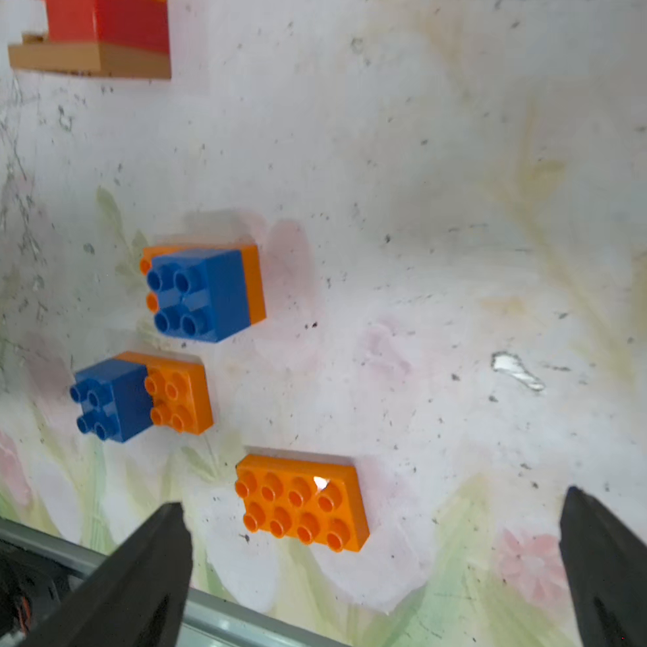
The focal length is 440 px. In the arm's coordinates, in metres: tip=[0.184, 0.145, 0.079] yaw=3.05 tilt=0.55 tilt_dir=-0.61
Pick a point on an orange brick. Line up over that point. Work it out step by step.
Orange brick: pixel (253, 282)
Where the gripper would land: (469, 388)
Gap right in the image ≈ -0.093 m
Gap up in the image ≈ 0.027 m
Image right, in the arm's axes = (cos(yaw), sin(yaw)) = (cos(3.05), sin(3.05)) = (-0.996, 0.091)
Image up, in the arm's axes = (-sin(yaw), cos(yaw)) = (-0.091, -0.996)
Move = gap right × image right + gap up × image up = -0.093 × (-0.996, 0.091) + 0.027 × (-0.091, -0.996) = (0.090, -0.035) m
New position = tip + move = (0.184, 0.145) + (0.090, -0.035) = (0.274, 0.110) m
Length of the move = √(0.090² + (-0.035)²) = 0.097 m
Lined up before moving (within 0.02 m)? 0.097 ≥ 0.02, so no
